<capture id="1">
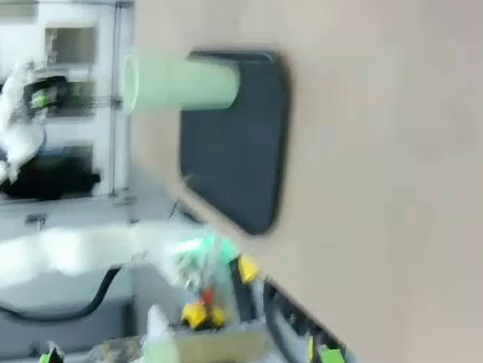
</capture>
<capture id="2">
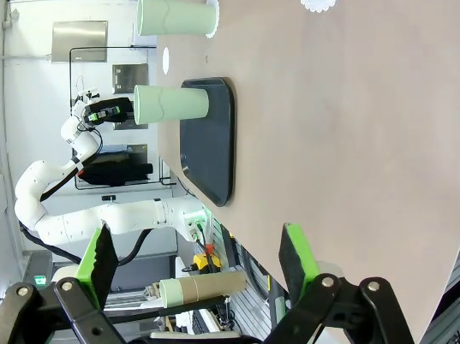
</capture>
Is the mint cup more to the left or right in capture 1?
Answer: Left.
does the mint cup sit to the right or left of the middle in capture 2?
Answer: Left.
